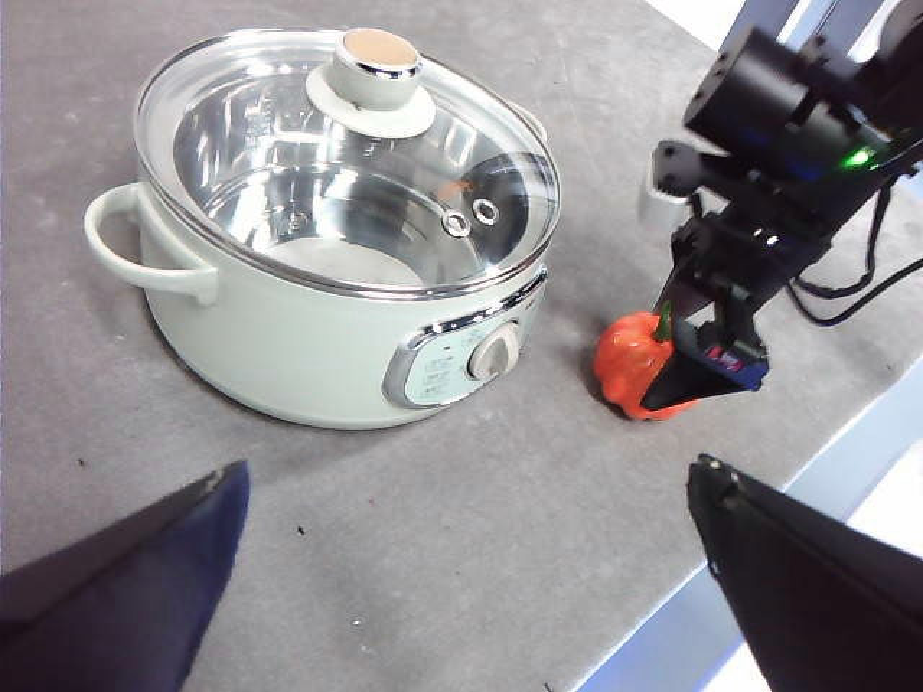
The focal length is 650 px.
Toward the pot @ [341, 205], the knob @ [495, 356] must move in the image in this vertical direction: up.
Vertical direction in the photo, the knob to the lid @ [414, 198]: up.
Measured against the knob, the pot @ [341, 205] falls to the left in the image.
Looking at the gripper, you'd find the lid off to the left in this shot.
